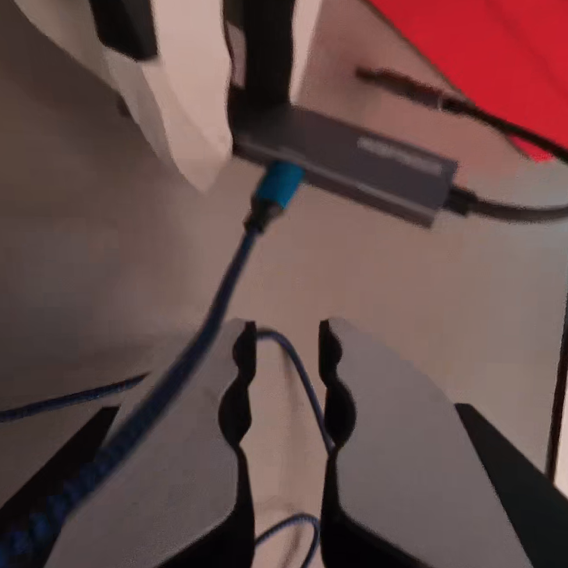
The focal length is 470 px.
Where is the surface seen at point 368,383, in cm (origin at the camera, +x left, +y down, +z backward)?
(-1.8, 2.3, -9.9)

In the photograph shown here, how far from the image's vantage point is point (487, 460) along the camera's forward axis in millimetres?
77

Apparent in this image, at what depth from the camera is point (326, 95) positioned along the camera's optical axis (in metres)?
0.243

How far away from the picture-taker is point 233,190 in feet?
0.674

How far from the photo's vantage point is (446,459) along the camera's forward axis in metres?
0.078

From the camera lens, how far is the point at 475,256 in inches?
12.09

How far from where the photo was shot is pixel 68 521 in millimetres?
68

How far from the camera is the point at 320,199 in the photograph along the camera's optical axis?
23.4cm

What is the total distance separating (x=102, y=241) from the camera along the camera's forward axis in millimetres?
171

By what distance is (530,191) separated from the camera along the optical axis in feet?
1.163
